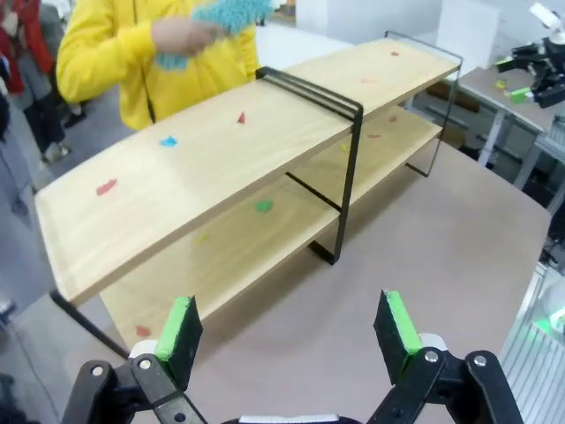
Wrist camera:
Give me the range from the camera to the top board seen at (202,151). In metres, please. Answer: About 0.370 metres.
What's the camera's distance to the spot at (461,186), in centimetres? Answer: About 80.0 centimetres.
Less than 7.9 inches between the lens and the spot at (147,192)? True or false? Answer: False.
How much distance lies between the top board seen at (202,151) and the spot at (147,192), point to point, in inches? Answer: About 3.3 inches.
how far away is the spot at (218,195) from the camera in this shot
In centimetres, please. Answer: About 32.3 centimetres.
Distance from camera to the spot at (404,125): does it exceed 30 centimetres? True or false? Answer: True.
